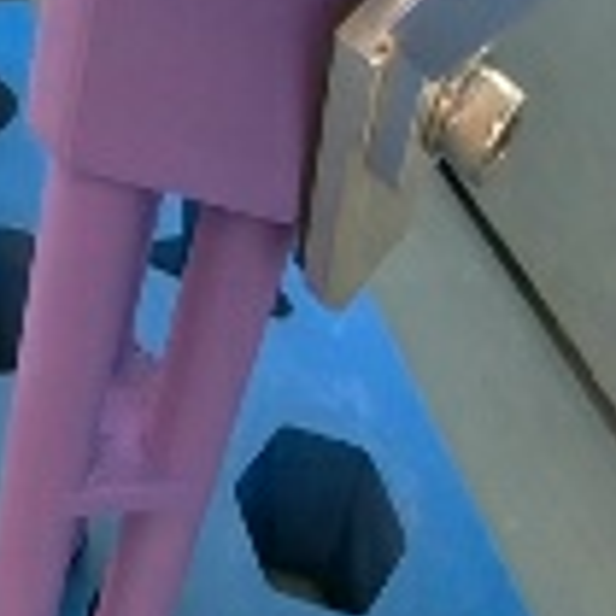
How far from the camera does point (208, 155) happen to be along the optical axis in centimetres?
12.6

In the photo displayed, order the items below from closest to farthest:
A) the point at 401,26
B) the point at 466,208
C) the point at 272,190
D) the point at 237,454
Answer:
the point at 401,26, the point at 272,190, the point at 237,454, the point at 466,208

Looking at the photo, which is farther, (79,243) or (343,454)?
(343,454)

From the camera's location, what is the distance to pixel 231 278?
14.6cm

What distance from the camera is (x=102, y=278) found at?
0.138 meters

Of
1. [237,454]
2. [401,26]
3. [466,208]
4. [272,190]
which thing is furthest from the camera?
[466,208]

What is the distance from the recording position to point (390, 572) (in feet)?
0.798

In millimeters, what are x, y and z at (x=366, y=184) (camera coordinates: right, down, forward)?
(7, -12, 124)

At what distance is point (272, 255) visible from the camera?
146 millimetres

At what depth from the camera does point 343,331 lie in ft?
0.887

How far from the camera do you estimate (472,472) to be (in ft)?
1.060

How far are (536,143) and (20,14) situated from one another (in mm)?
211

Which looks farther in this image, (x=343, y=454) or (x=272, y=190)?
(x=343, y=454)

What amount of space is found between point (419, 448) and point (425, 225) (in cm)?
14.8

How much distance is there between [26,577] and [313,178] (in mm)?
83

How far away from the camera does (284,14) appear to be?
0.116 meters

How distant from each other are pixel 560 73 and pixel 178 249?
193mm

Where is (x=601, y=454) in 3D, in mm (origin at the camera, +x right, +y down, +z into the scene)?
(102, 39, 344)

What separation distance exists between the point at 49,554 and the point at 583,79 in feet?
0.961

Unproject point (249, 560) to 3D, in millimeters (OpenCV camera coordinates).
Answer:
(-15, 45, 221)

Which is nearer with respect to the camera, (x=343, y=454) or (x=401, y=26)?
(x=401, y=26)

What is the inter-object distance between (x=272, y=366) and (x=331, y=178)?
0.446 ft

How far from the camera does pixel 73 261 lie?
0.445 feet
